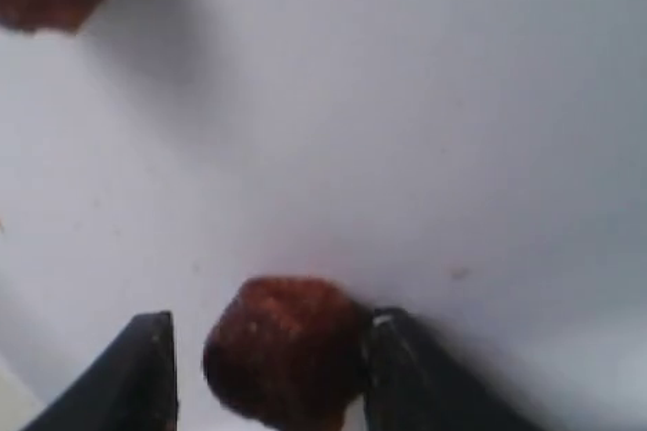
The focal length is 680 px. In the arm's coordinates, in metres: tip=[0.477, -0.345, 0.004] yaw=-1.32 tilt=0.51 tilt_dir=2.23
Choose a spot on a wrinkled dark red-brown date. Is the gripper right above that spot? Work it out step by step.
Wrinkled dark red-brown date: pixel (285, 357)
Spot straight below the gripper: (271, 361)
Gap right in the picture ≈ 0.002 m
Gap up in the picture ≈ 0.001 m
Picture right, in the arm's axes = (cos(yaw), sin(yaw)) = (cos(-1.32), sin(-1.32)) = (0.248, -0.969)
Picture up, in the arm's axes = (-sin(yaw), cos(yaw)) = (0.969, 0.248)
Move = gap right × picture right + gap up × picture up = 0.002 × (0.248, -0.969) + 0.001 × (0.969, 0.248) = (0.001, -0.002) m
New position = tip + move = (0.477, -0.345) + (0.001, -0.002) = (0.478, -0.347) m
Length of the move = √(0.001² + (-0.002)²) = 0.002 m
Lined up (within 0.02 m)? 0.002 < 0.02, so yes
